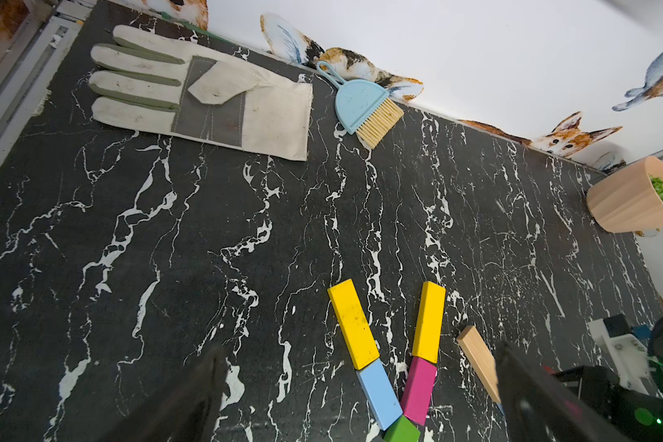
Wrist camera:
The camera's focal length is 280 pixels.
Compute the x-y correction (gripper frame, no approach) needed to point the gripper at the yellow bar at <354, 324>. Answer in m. left 0.011 meters, down 0.174 meters
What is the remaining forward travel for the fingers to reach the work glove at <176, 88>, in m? 0.301 meters
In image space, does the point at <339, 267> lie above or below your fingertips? above
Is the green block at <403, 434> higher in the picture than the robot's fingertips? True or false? false
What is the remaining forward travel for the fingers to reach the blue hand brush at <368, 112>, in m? 0.402 meters
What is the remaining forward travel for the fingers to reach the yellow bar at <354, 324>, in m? 0.161 meters
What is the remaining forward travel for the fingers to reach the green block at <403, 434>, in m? 0.096 meters
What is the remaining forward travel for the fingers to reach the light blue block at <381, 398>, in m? 0.115 meters
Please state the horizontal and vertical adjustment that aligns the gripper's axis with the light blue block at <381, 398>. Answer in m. right 0.020 meters, down 0.227 meters
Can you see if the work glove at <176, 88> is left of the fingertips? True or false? true
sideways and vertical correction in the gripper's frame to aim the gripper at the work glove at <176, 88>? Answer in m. left 0.231 meters, up 0.051 meters
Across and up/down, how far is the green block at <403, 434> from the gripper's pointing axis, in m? right 0.043 meters, down 0.255 meters
